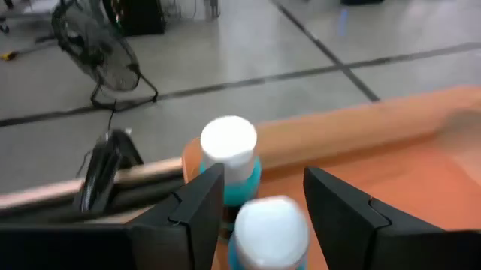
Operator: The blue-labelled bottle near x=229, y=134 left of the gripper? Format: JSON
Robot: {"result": true}
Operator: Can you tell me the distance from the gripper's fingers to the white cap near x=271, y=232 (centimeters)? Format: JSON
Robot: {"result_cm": 2.9}
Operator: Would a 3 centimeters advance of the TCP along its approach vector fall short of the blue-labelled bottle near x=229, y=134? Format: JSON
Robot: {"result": false}
